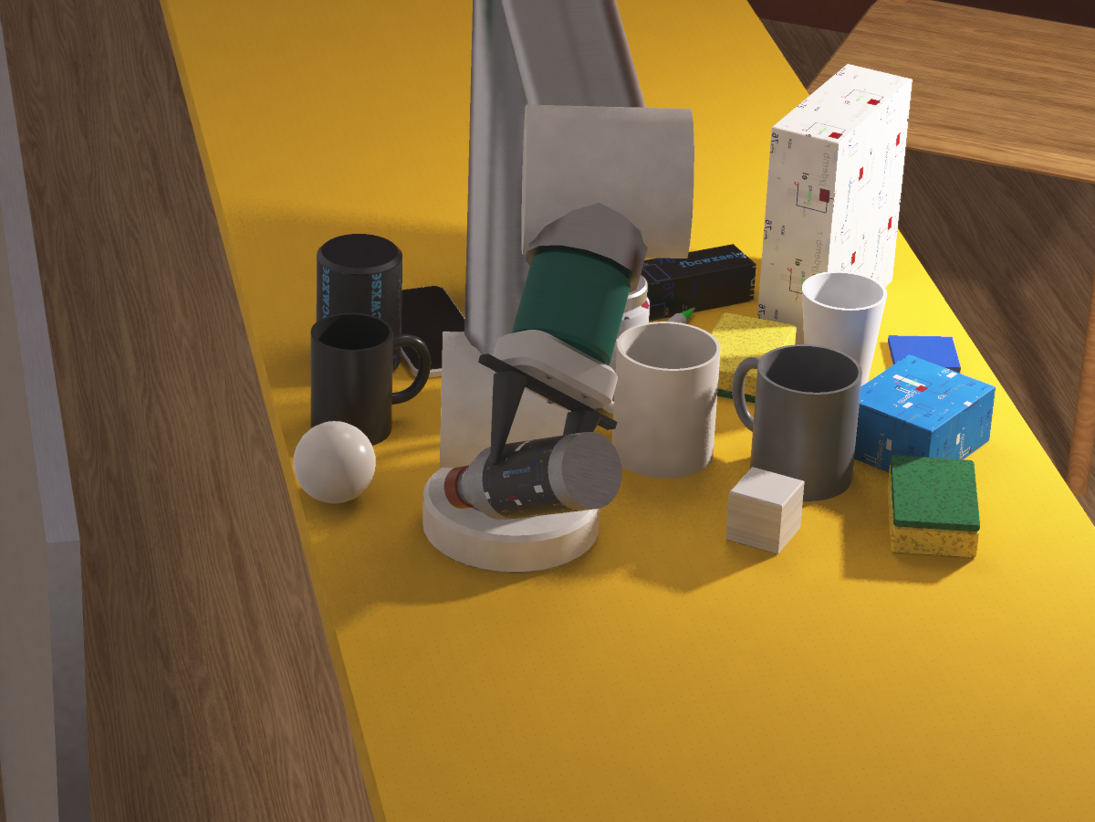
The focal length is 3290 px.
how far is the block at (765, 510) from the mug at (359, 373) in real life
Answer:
0.36 m.
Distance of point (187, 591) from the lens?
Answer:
3.90 m.
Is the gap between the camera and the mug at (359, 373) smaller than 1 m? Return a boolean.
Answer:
False
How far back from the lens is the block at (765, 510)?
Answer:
2.63 m.
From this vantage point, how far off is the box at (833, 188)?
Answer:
2.86 m.
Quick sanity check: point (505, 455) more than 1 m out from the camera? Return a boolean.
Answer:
True
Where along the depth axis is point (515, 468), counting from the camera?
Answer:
2.24 m.
